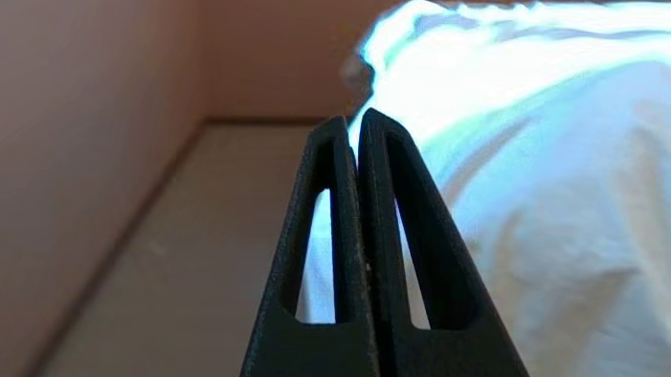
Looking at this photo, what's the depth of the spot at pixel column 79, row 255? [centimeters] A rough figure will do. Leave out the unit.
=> 146
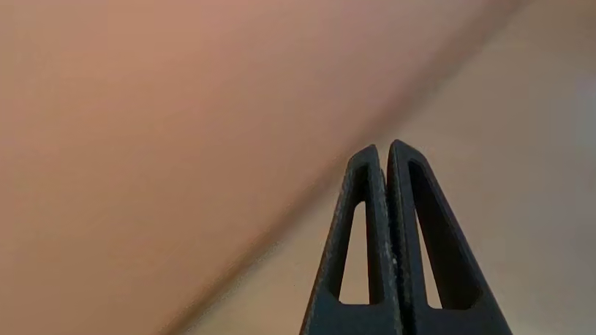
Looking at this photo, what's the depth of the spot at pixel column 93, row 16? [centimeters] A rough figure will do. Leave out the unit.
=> 57
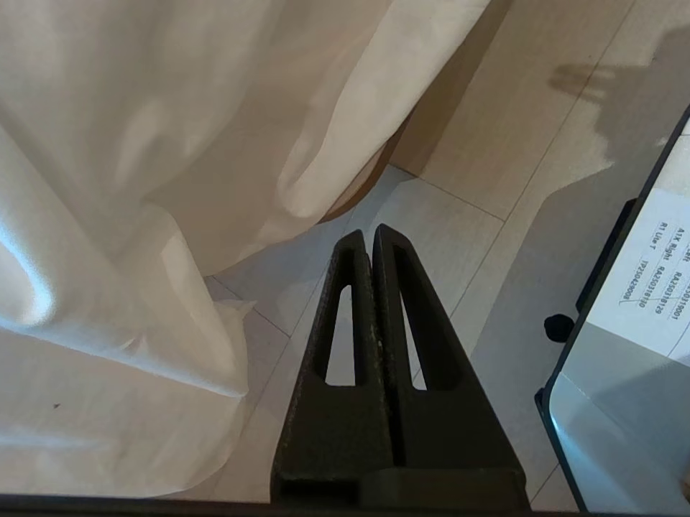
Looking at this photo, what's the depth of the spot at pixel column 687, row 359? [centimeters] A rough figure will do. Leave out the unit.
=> 31
